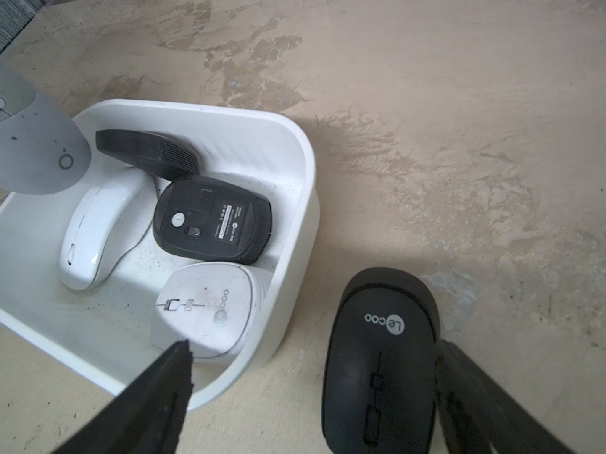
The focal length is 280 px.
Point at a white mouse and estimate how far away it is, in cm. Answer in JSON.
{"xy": [111, 218], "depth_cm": 23.8}
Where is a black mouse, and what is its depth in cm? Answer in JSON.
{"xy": [385, 332], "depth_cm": 15.0}
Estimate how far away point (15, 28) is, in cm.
60.8
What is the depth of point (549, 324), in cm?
15.9
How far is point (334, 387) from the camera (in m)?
0.152
